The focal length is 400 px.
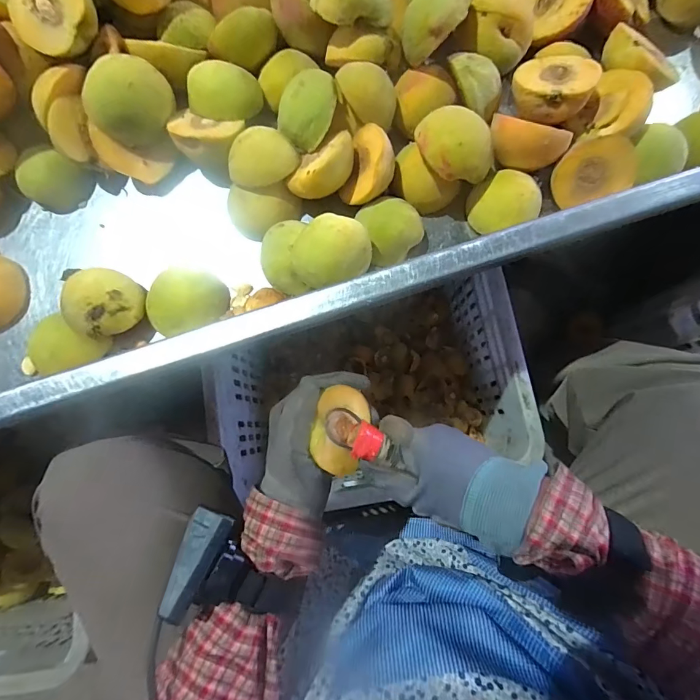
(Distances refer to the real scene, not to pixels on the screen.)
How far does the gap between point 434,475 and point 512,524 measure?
0.183ft

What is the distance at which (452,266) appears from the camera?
0.910 feet

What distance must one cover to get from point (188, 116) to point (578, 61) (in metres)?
0.31

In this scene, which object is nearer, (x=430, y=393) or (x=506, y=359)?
(x=506, y=359)

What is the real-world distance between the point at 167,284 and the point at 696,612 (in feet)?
1.31

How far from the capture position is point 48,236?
0.35 meters

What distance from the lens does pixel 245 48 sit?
329mm

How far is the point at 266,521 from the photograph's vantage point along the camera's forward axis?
11.68 inches

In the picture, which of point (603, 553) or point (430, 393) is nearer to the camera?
point (603, 553)

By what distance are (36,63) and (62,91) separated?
33mm

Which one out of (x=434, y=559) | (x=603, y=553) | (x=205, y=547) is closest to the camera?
(x=603, y=553)

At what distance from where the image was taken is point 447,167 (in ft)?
0.95

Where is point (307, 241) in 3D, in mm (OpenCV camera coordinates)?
(-29, -77, 279)

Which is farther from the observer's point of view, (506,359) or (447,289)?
(447,289)

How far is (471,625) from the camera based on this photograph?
0.33m

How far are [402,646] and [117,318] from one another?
13.50 inches

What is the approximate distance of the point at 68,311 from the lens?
297mm

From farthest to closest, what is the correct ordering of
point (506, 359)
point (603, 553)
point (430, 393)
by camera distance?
1. point (430, 393)
2. point (506, 359)
3. point (603, 553)

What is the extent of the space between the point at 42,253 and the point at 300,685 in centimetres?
42.0

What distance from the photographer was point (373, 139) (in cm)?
30.0

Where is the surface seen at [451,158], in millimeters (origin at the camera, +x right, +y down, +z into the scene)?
(74, -140, 286)

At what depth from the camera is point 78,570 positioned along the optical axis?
29.8cm

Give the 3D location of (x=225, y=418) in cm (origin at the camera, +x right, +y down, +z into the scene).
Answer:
(-14.0, 7.7, 45.6)
